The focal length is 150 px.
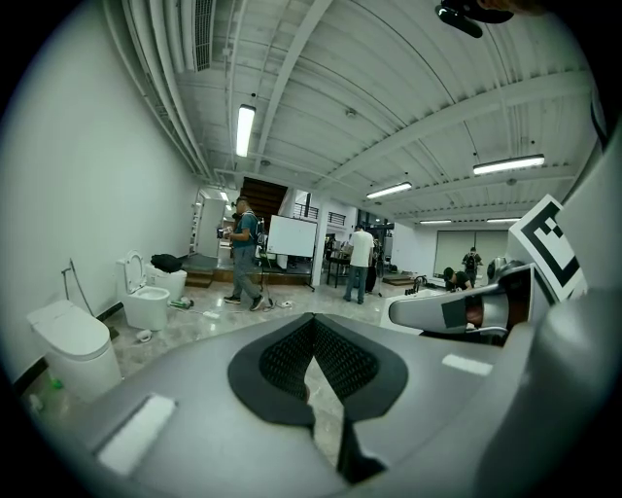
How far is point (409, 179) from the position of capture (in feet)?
6.848

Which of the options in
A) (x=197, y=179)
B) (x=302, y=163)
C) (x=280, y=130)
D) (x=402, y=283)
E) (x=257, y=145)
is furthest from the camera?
(x=402, y=283)

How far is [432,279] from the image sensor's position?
3.361 metres

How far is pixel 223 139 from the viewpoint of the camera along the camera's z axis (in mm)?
1852

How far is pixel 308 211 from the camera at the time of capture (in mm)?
5119

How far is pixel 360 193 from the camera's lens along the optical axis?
9.866ft

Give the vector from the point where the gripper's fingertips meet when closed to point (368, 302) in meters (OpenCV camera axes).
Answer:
(0.991, 0.923, 2.346)

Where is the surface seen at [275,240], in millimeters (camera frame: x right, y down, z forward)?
(-700, -128, 2699)

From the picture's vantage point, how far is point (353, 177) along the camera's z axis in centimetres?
249.7

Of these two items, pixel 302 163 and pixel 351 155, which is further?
pixel 302 163

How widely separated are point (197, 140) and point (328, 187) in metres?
2.675

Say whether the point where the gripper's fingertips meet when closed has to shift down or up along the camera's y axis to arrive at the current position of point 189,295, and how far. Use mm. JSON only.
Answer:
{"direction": "down", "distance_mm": 663}

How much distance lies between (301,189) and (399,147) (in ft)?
6.753

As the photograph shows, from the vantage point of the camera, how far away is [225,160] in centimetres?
242.9

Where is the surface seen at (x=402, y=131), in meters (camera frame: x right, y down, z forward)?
(1.007, -1.301, 1.243)

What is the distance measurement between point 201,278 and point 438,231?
5764mm

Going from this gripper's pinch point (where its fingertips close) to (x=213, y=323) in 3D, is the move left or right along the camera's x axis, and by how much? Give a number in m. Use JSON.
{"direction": "left", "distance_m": 1.102}

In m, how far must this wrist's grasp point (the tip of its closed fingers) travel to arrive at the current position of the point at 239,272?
1.894

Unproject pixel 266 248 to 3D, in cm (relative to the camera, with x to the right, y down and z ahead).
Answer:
(-85.7, 1.8, 265.9)

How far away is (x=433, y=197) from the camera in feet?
7.695

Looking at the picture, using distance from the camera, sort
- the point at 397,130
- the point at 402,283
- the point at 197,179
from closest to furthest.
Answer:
the point at 397,130, the point at 197,179, the point at 402,283

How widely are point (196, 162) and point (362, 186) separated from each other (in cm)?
328.7

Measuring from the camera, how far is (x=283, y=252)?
2.766 meters

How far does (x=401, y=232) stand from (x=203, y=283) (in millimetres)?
5240

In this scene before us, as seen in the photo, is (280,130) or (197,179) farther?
(197,179)

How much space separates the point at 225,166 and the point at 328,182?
2215mm

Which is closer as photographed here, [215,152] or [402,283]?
[215,152]
